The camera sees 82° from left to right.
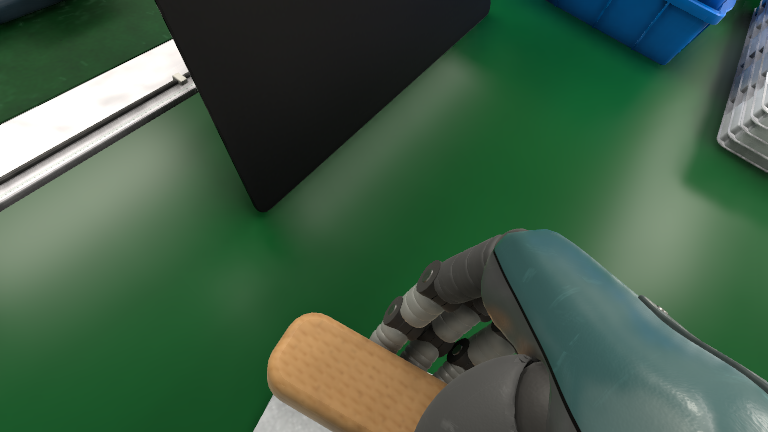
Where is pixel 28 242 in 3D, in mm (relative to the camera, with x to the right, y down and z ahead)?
(-201, 15, 249)

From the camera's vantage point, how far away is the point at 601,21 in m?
0.508

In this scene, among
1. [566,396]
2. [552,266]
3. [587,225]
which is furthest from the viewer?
[587,225]

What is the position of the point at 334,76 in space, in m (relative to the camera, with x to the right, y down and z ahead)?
(-0.035, -0.097, 0.307)

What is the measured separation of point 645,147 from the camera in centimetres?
41.3

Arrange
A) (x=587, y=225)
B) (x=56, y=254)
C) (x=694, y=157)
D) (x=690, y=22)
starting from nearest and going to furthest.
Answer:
(x=56, y=254) → (x=587, y=225) → (x=694, y=157) → (x=690, y=22)

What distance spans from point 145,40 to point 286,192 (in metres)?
0.185

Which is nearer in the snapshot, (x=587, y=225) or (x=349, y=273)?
(x=349, y=273)

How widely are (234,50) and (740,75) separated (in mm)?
566

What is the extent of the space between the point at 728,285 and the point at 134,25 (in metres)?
0.515

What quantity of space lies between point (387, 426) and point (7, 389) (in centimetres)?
18.5

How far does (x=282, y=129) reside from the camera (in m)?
0.281

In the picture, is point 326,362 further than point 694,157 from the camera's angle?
No

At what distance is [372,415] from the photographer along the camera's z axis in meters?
0.168

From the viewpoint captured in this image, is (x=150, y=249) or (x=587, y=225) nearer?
(x=150, y=249)

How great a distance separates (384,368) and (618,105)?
1.288 feet

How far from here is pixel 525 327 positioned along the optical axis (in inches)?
4.05

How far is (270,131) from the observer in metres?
0.273

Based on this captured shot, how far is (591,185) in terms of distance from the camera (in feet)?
1.212

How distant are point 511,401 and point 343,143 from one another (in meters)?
0.270

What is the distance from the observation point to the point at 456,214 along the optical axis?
32.3 centimetres

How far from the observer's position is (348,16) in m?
0.303

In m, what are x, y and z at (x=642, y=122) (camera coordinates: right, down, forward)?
(0.255, -0.092, 0.434)
